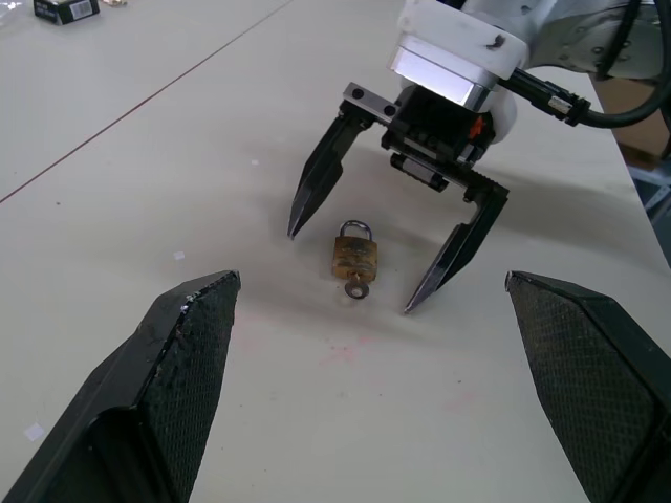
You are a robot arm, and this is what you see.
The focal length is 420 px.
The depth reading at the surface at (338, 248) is two hundred twenty-eight millimetres.
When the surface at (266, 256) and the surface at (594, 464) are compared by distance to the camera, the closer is the surface at (594, 464).
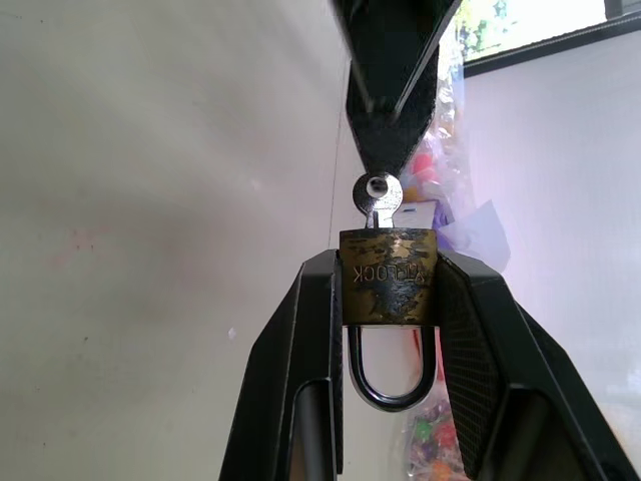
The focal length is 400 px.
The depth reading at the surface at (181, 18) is two hundred ten millimetres.
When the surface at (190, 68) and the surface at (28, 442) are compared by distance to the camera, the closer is the surface at (28, 442).
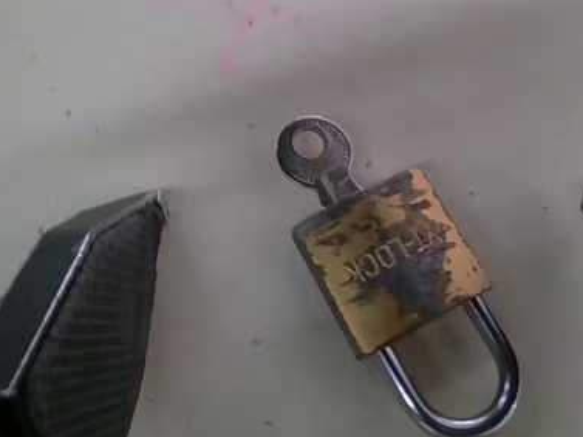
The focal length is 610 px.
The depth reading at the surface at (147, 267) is eighty-nine millimetres.
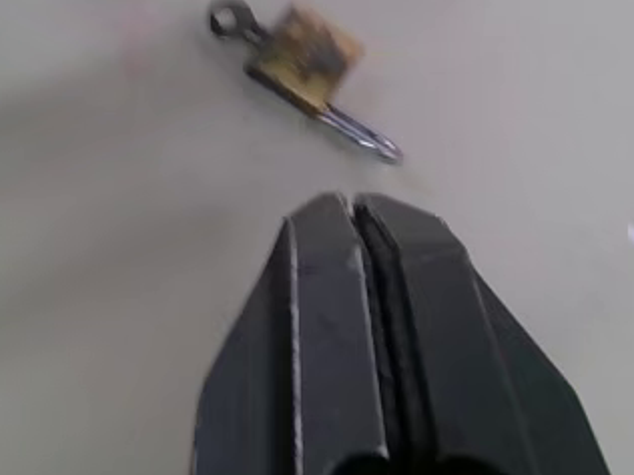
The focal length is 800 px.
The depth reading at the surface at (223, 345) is sixty-eight millimetres.
